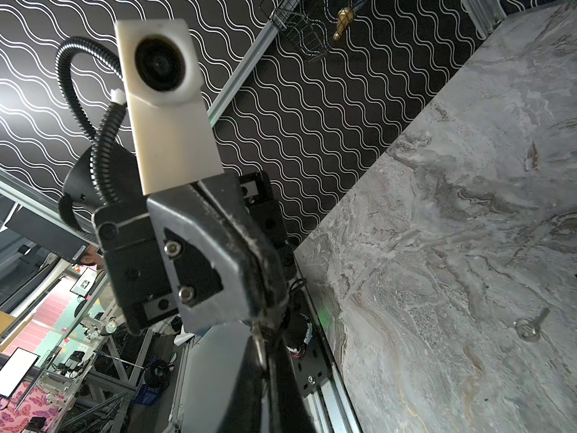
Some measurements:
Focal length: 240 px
The surface at 359,390 is at a depth of 14.8 inches.
Of the pair the small silver key at 529,327 and the surface at 476,101, the one farther out is the surface at 476,101.
Looking at the surface at 518,56 and the surface at 444,279, what sits nearer the lens is the surface at 444,279.
The distance from the camera to the surface at 441,118 comes out to 22.0 inches.
In camera coordinates, the surface at 473,274 has a depth of 13.9 inches.
The surface at 441,118 and the small silver key at 529,327 sit about 16.4 inches from each other.
The surface at 324,198 sits 29.2 inches from the camera.
